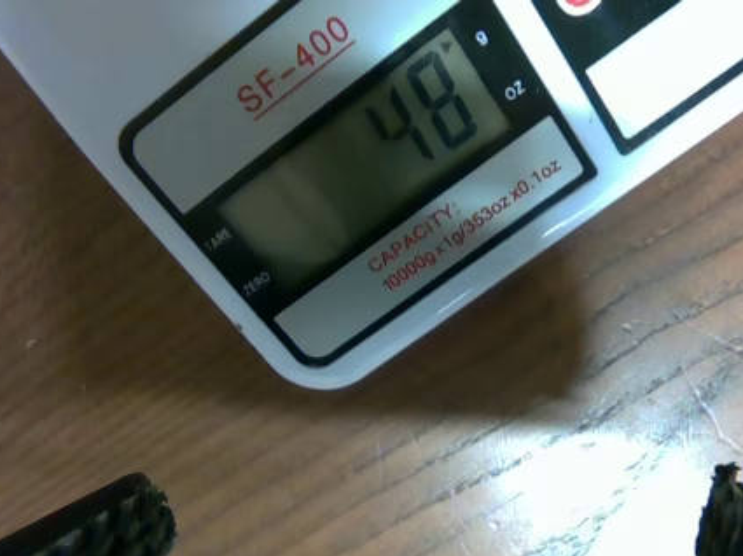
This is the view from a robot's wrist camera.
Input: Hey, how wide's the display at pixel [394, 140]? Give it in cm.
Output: Probably around 2.0 cm.
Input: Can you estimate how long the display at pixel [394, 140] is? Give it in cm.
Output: around 5.1 cm
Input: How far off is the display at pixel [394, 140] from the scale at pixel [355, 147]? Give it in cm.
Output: Approximately 0.7 cm.
